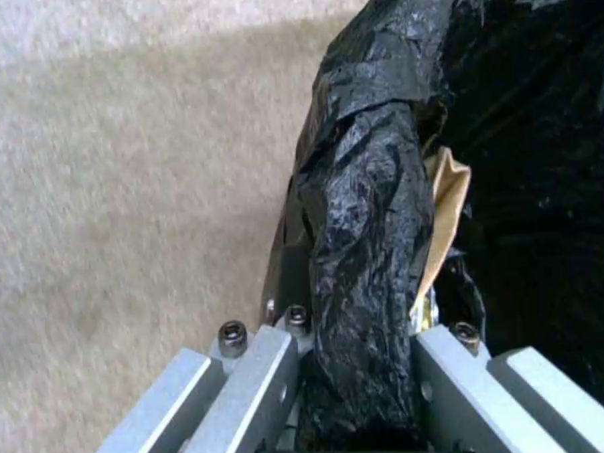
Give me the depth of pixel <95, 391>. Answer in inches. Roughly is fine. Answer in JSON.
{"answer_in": 10}

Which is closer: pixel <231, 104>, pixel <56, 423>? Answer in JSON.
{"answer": "pixel <56, 423>"}

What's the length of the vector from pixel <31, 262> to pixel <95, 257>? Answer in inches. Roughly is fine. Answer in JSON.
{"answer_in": 2}

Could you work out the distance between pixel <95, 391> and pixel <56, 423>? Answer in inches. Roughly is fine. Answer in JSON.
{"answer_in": 1}

